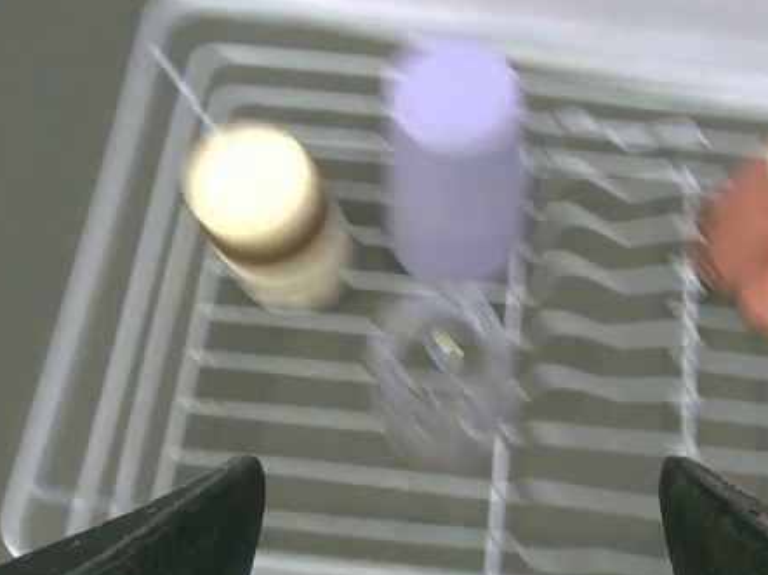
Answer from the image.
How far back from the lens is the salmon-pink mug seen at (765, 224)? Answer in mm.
360
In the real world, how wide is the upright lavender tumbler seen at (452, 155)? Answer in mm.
67
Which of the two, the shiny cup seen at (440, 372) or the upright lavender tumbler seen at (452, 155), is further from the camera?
shiny cup
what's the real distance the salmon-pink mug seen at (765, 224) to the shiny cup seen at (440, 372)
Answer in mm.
197
